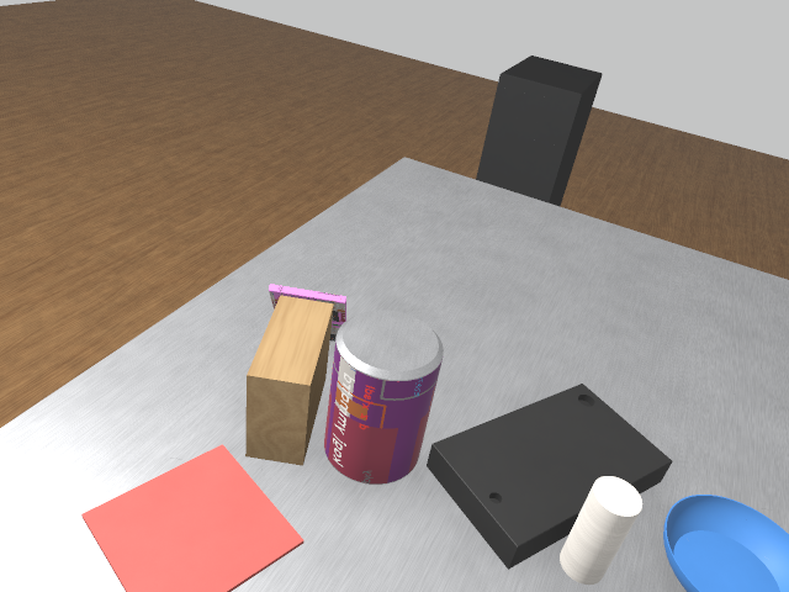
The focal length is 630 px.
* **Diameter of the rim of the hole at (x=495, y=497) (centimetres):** 0.9
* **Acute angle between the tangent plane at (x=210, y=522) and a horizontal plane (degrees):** 0
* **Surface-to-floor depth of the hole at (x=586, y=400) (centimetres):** 0.7
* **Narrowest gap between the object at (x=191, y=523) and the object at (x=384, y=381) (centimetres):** 5.3
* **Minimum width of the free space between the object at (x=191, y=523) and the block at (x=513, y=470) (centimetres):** 11.2
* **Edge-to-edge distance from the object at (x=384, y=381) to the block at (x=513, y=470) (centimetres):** 0.7
